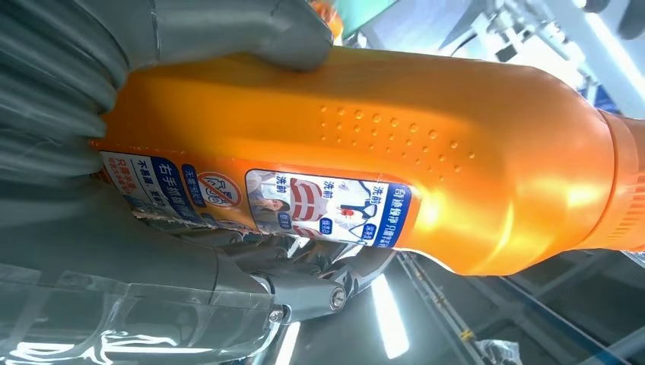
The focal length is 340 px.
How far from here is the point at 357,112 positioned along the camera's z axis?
0.097m

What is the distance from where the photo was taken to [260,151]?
0.104 meters

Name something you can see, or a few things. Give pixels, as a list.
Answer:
- bottle [396,160]

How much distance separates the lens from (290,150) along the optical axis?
0.103 m

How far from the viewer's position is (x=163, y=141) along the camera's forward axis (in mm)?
109

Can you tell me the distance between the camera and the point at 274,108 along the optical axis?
10.0 centimetres

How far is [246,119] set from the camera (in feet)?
0.334
